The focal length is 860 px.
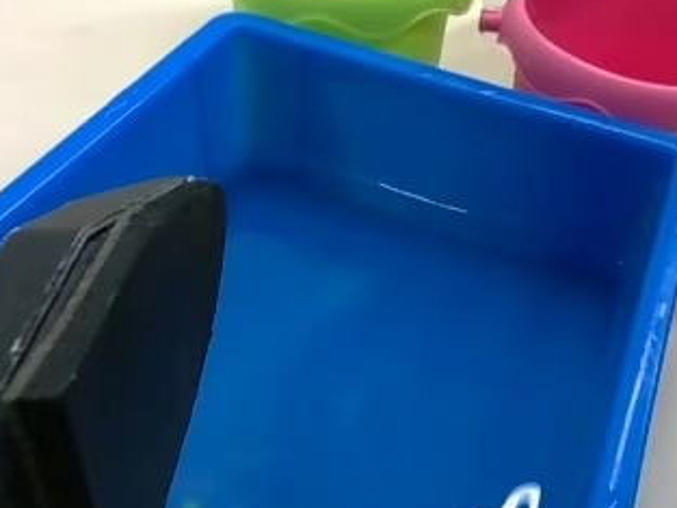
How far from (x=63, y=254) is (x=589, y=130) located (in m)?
0.259

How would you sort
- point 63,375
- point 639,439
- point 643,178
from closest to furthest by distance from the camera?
point 63,375
point 639,439
point 643,178

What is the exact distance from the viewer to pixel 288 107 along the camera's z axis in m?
0.352

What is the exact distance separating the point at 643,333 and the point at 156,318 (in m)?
0.185

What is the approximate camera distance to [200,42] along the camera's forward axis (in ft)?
1.080

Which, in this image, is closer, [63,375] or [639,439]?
[63,375]

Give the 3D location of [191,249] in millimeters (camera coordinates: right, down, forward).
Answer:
(-15, -1, 90)

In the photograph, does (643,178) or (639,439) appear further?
(643,178)

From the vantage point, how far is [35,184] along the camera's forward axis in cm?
26.7

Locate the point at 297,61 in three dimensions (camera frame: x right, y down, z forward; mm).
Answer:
(-16, -75, 338)

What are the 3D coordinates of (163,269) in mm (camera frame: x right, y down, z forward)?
(-16, 1, 80)

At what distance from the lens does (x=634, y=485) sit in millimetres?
200

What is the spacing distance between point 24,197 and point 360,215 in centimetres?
13.9

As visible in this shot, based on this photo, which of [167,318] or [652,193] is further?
[652,193]

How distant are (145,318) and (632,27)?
1.184 ft

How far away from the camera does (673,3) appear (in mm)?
371

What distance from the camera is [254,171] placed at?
0.372 metres

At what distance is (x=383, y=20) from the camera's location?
1.191 feet

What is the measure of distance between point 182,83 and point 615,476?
20.5cm

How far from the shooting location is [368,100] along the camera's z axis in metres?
0.335

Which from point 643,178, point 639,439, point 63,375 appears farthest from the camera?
point 643,178

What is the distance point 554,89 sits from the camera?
33.0 centimetres

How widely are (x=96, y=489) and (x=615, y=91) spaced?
11.32 inches
